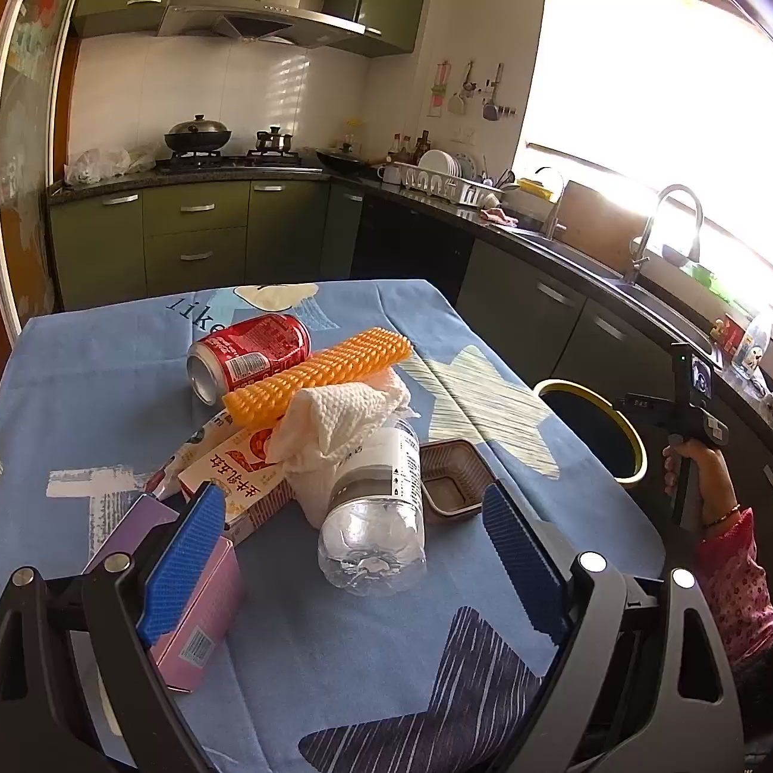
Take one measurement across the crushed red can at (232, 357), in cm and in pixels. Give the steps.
Actual size ≈ 12.0 cm
Edge pixels: (189, 378), (304, 325)
Apparent size = √((304 - 189)² + (378 - 325)²) = 127 px
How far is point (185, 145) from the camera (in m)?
1.253
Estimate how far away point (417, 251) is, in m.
1.230
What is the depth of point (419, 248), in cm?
122.0
